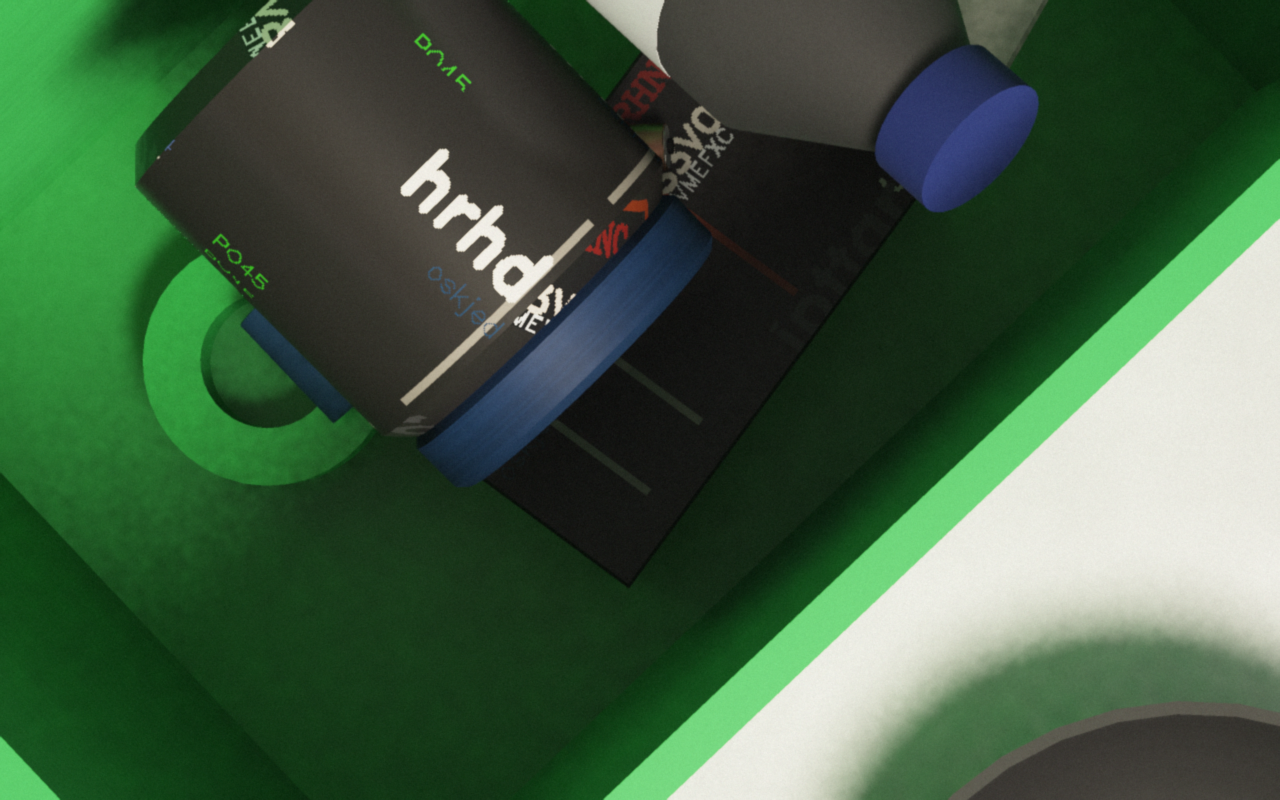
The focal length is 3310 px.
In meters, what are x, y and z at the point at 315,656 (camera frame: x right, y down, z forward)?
(-0.079, 0.062, 0.802)

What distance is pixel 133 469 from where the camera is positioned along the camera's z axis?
0.802 metres

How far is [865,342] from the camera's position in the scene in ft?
2.633

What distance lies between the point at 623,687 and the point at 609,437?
0.095m

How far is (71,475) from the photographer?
0.802 meters

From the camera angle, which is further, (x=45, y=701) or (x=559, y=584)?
(x=559, y=584)

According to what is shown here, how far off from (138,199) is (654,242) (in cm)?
18.7

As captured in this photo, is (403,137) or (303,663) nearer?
(403,137)

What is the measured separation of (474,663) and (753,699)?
225 mm

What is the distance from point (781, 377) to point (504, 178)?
0.107m

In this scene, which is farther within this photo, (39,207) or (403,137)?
(39,207)

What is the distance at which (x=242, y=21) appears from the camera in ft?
2.635

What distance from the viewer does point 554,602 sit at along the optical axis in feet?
2.630

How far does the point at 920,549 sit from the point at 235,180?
6.31 inches

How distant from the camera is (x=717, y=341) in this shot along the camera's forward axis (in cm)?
72.9

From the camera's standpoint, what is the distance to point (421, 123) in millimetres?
645

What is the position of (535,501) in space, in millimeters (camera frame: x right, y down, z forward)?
(-23, 22, 729)

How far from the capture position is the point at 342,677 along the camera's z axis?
80.2 cm

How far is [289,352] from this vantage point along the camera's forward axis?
766mm

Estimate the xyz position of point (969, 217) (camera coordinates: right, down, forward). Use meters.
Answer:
(0.080, -0.044, 0.803)

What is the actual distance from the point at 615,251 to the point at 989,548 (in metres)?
0.183
